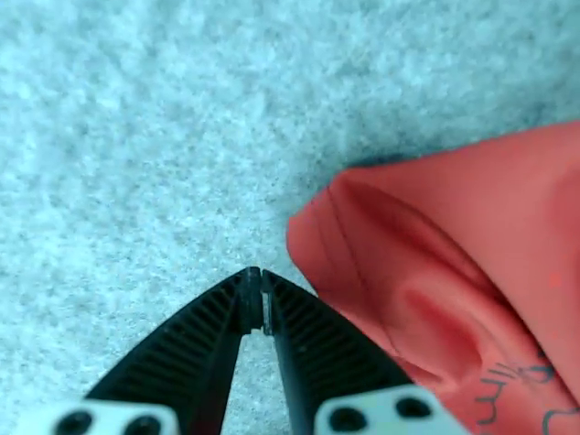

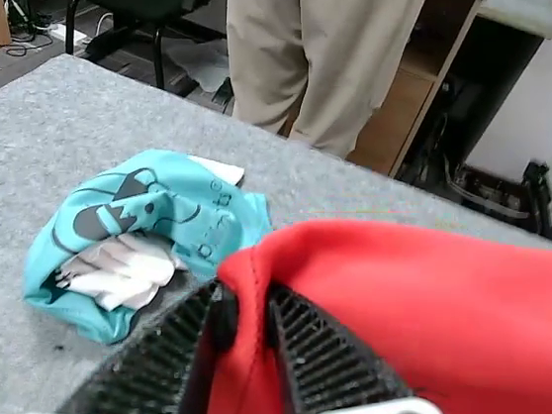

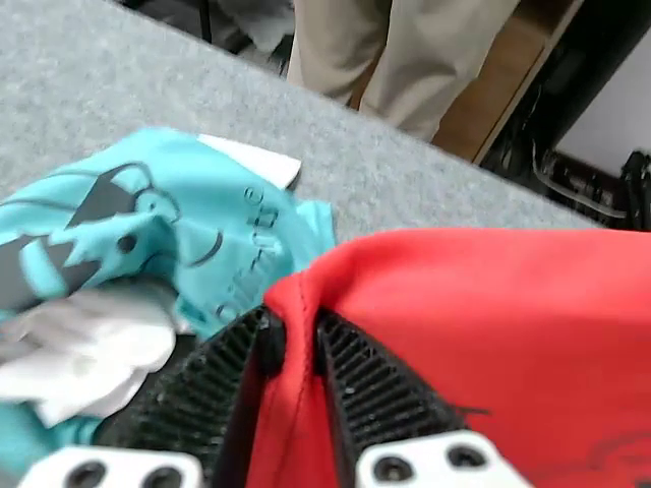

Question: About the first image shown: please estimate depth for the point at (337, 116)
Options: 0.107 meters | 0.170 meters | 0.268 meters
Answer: 0.107 meters

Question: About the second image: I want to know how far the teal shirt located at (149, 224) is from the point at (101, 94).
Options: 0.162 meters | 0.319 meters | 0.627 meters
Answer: 0.319 meters

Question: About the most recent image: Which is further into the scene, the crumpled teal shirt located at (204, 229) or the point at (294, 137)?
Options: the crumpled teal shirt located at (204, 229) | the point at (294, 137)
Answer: the point at (294, 137)

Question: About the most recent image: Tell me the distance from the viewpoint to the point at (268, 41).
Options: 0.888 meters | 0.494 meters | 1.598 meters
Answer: 1.598 meters

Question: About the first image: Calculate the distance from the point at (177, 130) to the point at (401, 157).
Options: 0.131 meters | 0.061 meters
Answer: 0.061 meters

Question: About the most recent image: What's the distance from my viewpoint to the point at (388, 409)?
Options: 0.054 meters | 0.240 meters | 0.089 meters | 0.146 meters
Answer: 0.089 meters

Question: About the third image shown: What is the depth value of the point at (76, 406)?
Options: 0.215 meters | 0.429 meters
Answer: 0.215 meters

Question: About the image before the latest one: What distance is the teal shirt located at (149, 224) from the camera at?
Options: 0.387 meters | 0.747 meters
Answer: 0.387 meters

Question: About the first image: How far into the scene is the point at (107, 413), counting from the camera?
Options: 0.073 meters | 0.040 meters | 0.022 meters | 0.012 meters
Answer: 0.073 meters

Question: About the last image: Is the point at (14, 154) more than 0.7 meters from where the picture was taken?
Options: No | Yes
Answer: No

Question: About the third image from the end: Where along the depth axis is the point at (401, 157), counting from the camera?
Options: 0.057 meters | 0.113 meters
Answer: 0.113 meters

